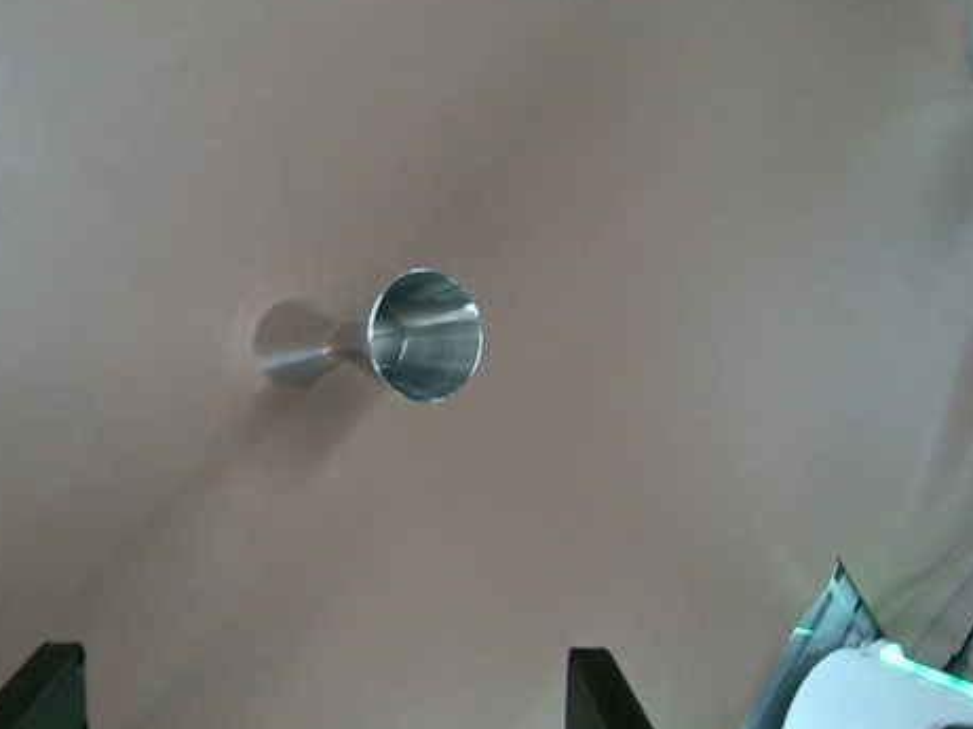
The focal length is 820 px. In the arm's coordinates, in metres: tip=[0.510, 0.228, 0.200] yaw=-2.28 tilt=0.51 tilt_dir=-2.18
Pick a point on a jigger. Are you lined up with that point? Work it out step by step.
Jigger: pixel (418, 337)
Spot straight below the gripper: (119, 485)
Gap right in the picture ≈ 0.100 m
Gap up in the picture ≈ 0.061 m
Picture right, in the arm's axes = (cos(yaw), sin(yaw)) = (cos(-2.28), sin(-2.28)) = (-0.651, -0.759)
Picture up, in the arm's axes = (-sin(yaw), cos(yaw)) = (0.759, -0.651)
Move = gap right * picture right + gap up * picture up = 0.100 * (-0.651, -0.759) + 0.061 * (0.759, -0.651) = (-0.019, -0.116) m
Goal = tip + move = (0.510, 0.228) + (-0.019, -0.116) = (0.491, 0.112) m
Distance to move = sqrt((-0.019)^2 + (-0.116)^2) = 0.118 m
Lined up (within 0.02 m)? 0.118 >= 0.02, so no
